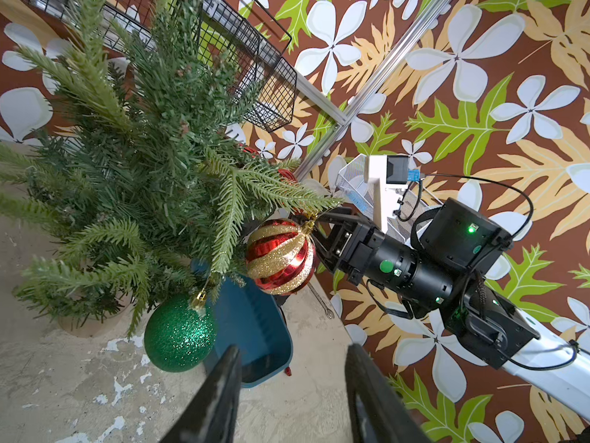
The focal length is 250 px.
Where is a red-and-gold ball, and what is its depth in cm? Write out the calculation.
Location: (280, 245)
Opposite edges: (246, 255), (313, 257)
Apparent span = sqrt((313 - 246)^2 + (257 - 255)^2) = 67 px
Physical span ≈ 6.6 cm
Depth = focal length * physical span / apparent span = 250 * 6.6 / 67 = 24.6 cm
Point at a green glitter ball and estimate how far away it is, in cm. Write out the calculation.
Location: (179, 337)
Opposite edges: (148, 322), (211, 348)
Apparent span = sqrt((211 - 148)^2 + (348 - 322)^2) = 68 px
Physical span ≈ 5.5 cm
Depth = focal length * physical span / apparent span = 250 * 5.5 / 68 = 20.2 cm
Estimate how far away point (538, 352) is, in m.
0.256
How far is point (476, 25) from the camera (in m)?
0.657
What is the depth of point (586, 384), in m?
0.252
